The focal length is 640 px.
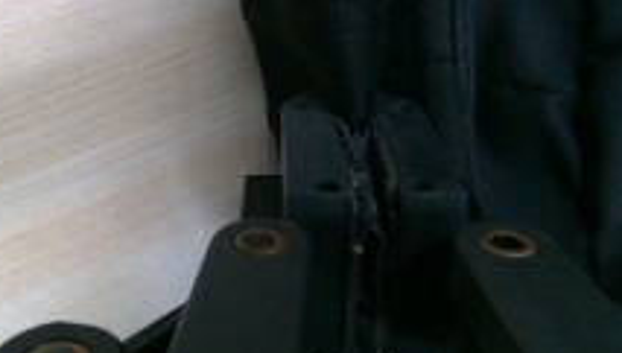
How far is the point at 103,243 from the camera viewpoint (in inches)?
5.41

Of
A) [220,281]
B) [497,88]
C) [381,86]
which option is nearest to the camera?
[220,281]

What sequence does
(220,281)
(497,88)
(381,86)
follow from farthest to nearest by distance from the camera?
1. (497,88)
2. (381,86)
3. (220,281)

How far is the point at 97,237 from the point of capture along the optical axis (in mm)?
137

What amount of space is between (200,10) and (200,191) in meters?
0.041

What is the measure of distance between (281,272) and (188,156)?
3.09 inches

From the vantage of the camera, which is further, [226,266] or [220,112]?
[220,112]

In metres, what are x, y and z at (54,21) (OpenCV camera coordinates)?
(-0.053, -0.032, 0.127)

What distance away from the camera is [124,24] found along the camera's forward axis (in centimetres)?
13.3

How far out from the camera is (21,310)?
133mm

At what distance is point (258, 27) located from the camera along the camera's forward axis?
13.5 centimetres

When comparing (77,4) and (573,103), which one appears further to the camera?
(573,103)

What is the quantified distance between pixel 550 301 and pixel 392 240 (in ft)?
0.078

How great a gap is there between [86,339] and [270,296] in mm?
18

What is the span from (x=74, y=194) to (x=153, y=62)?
0.033 meters

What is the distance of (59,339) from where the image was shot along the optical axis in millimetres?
62

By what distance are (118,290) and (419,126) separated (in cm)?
7.8

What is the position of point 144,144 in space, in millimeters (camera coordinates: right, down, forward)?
(-37, -7, 138)

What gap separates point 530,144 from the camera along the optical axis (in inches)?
6.80

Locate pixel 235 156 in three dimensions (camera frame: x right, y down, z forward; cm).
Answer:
(-1.8, -0.5, 14.6)

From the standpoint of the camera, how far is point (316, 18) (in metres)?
0.108

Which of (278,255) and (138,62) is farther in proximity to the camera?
(138,62)

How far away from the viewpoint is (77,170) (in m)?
0.133
